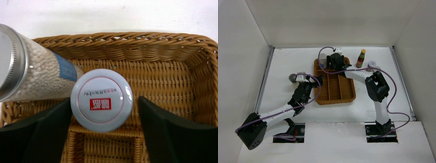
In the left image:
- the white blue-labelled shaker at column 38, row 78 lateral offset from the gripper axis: Left by 5.4 cm.
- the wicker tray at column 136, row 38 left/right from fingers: Right by 4.1 cm.
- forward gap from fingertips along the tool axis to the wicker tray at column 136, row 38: 7.9 cm.
